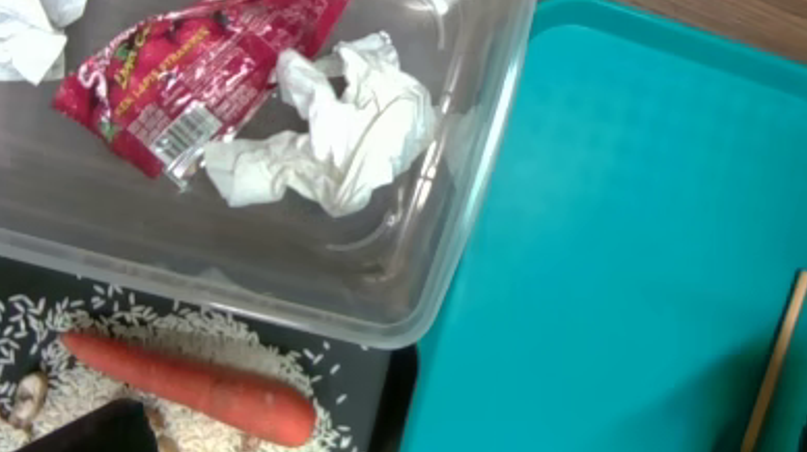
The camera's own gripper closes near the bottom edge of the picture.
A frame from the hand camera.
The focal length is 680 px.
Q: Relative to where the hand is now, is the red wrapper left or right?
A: left
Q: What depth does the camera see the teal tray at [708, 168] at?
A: 15.7 inches
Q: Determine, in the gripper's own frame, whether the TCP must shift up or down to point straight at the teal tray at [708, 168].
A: down
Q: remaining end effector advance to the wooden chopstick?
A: 11.0 inches
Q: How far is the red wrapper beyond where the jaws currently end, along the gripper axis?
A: 9.5 inches
